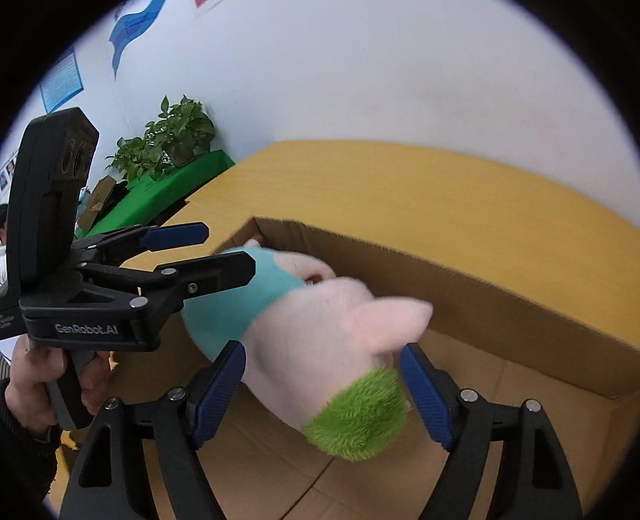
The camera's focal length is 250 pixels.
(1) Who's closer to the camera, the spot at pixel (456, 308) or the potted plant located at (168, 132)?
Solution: spot at pixel (456, 308)
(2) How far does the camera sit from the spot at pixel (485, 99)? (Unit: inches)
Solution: 13.6
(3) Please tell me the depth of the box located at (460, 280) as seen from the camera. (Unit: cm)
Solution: 16.5
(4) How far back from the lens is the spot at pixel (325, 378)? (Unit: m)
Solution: 0.131
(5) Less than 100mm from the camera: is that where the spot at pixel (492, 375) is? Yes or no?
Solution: no
